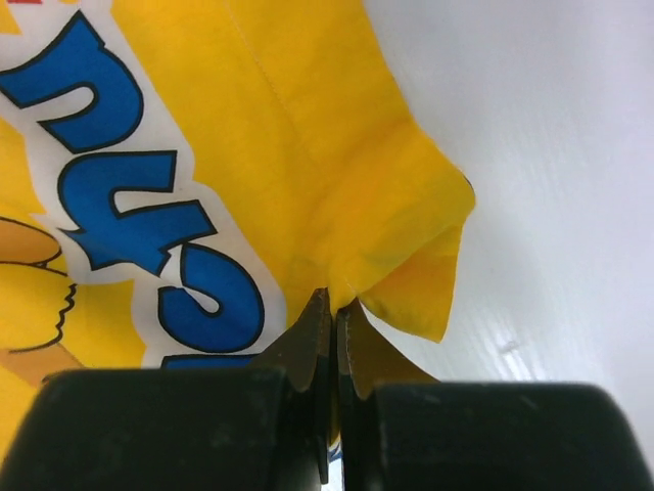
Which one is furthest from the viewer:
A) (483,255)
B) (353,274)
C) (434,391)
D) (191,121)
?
(483,255)

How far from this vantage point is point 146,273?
171mm

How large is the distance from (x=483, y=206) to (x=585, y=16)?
0.289 feet

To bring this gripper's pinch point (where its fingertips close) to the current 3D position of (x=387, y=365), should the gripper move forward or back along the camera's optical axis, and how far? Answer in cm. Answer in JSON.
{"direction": "back", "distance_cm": 6.9}

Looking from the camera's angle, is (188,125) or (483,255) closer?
(188,125)

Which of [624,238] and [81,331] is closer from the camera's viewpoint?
[81,331]

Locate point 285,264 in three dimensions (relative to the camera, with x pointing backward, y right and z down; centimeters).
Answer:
(-17.6, -2.0, 0.8)

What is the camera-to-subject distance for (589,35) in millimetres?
170

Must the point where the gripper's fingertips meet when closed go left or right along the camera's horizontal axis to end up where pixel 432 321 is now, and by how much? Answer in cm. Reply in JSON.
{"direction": "right", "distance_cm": 3.7}

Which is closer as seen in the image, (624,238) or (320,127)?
(320,127)

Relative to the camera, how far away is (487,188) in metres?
0.188

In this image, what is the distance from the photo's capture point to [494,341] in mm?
220

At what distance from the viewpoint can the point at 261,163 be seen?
16.2 centimetres

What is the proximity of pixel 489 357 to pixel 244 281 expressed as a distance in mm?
144

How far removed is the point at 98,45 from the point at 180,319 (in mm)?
113

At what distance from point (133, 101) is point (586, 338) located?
259mm

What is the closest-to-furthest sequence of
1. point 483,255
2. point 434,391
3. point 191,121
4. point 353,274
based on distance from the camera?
point 434,391
point 353,274
point 191,121
point 483,255

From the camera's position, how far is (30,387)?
0.569 ft

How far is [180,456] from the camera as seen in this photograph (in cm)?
3.0

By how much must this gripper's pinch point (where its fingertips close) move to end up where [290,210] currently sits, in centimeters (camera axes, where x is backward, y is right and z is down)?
(-2.0, -1.8, -3.4)

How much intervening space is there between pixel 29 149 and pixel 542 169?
21.8cm

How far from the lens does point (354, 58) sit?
0.519ft

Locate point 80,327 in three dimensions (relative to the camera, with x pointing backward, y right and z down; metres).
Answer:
(-0.171, -0.109, 0.035)

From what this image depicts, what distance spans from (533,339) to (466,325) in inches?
1.70

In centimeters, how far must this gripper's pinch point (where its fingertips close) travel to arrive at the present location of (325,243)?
2.4

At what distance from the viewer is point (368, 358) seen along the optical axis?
0.083m

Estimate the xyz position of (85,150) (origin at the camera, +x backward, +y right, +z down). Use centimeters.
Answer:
(-15.3, -9.6, -3.7)
